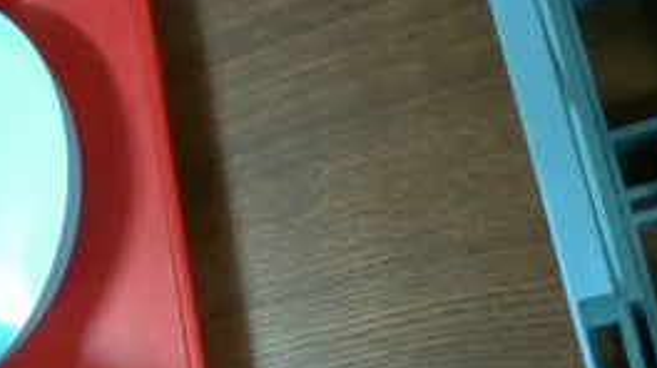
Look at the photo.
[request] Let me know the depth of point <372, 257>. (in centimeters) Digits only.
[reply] 28.9
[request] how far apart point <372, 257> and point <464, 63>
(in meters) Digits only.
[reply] 0.075
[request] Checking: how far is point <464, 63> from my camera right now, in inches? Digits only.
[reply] 11.4
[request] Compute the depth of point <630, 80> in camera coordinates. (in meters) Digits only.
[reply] 0.261
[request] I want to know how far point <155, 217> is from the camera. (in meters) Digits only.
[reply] 0.327
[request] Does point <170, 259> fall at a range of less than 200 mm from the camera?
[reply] no
